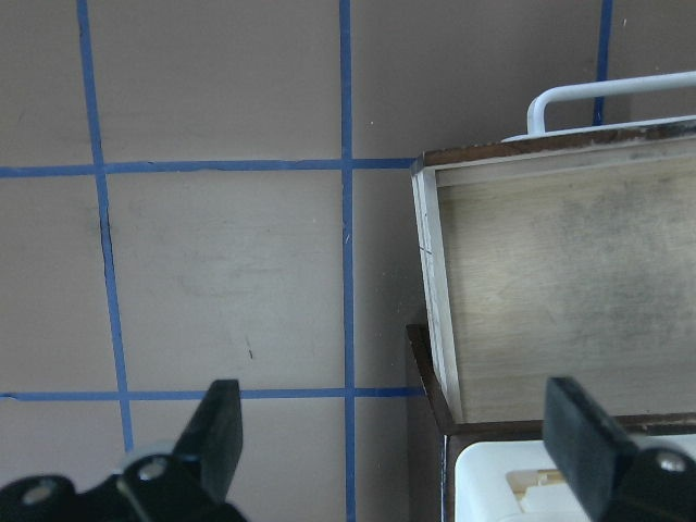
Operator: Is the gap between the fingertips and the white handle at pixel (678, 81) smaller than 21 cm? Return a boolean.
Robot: false
